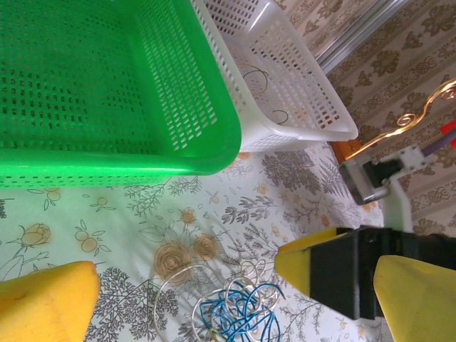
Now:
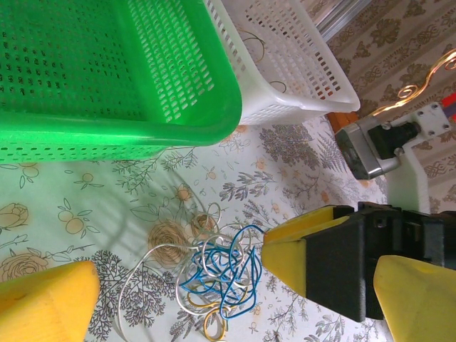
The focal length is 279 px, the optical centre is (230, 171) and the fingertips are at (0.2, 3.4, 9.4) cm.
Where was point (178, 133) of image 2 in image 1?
[183, 164]
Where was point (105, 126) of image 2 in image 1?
[119, 160]
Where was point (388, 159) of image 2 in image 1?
[379, 188]
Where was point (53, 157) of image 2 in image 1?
[74, 184]
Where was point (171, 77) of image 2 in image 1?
[179, 110]
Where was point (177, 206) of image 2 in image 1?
[181, 228]
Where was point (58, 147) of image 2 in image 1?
[78, 175]
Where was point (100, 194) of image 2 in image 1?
[113, 217]
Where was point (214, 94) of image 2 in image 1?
[217, 127]
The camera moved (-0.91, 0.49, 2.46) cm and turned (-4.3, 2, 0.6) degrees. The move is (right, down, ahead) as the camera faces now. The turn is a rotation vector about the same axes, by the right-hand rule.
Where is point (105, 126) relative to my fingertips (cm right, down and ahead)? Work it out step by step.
Match in image 1: (119, 160)
Lens distortion: small
With the camera's turn undone = (119, 160) rotated by (4.3, -2, -0.6) degrees = (107, 140)
Disparity in y = 140 - 126 = 14 px
Pixels from centre = 140 - 171 = -31 px
Depth = (focal length × move down - pixels from centre × move ahead) / disparity = (279 × 0.49 - (-31) × 2.46) / 14 = (136.71 - (-76.26)) / 14 = 212.97 / 14 = 15.2 cm
Right of the camera = (x - centre x) × depth / focal length = (105 - 230) × 15.2 / 279 = -6.8 cm
Down from the camera = (y - centre y) × depth / focal length = (126 - 171) × 15.2 / 279 = -2.5 cm
Offset = (right, down, depth) - fingertips = (-6.8, -2.5, 15.2) - (0.2, 3.4, 9.4) = (-7.0, -5.9, 5.8) cm
Is that point where the fingertips would close? no
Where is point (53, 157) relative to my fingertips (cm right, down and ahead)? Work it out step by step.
Match in image 1: (74, 184)
Lens distortion: small
With the camera's turn undone = (74, 184) rotated by (4.3, -2, -0.6) degrees = (61, 165)
Disparity in x = 61 - 53 = 8 px, too small to triangulate
Depth ≈ 19.7 cm
Right of the camera ≈ -12.7 cm
Down from the camera ≈ -1.0 cm
Offset = (right, down, depth) - fingertips = (-12.7, -1.0, 19.7) - (0.2, 3.4, 9.4) = (-12.9, -4.4, 10.3) cm
Is that point where the fingertips would close? no
